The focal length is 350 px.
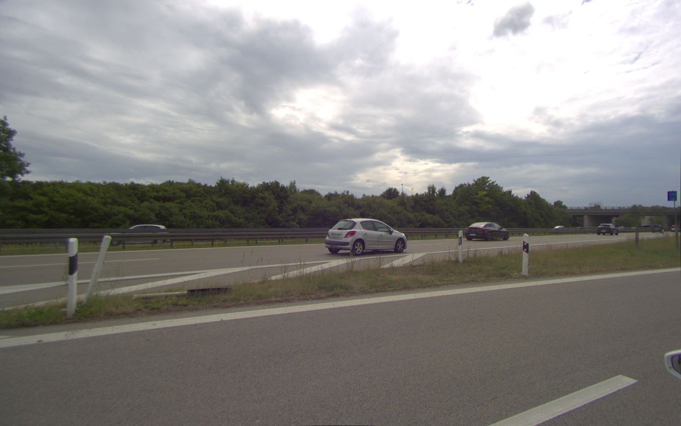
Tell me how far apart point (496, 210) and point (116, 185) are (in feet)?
237

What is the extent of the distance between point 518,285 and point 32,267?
11.9m

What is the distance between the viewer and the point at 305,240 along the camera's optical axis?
40.9 ft

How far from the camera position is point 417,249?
1599 cm

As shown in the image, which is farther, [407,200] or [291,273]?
[407,200]

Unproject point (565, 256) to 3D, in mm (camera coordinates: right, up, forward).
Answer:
(8802, -1556, 13848)

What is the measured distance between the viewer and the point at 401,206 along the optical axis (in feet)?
204

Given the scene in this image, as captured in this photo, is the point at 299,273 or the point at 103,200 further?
the point at 103,200

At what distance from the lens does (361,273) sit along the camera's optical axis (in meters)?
8.34

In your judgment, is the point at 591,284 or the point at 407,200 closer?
the point at 591,284

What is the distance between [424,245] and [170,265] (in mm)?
12463

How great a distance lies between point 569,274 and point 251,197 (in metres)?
39.3

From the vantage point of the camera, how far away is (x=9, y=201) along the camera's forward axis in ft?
90.2

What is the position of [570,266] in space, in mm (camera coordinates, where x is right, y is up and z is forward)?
(6673, -1424, 10227)

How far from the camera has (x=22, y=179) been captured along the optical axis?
31.6 metres

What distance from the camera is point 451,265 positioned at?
10.2m

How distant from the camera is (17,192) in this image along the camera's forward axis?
98.0 feet

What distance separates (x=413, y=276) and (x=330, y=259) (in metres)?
4.07

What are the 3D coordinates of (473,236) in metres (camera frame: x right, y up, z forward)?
(10.04, -1.52, 26.87)

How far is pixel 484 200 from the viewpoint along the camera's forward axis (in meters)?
77.7

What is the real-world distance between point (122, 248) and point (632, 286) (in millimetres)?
17171

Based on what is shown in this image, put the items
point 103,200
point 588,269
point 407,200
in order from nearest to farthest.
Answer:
point 588,269 → point 103,200 → point 407,200

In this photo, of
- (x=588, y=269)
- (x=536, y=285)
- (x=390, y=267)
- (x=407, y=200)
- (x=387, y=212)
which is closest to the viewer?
(x=536, y=285)
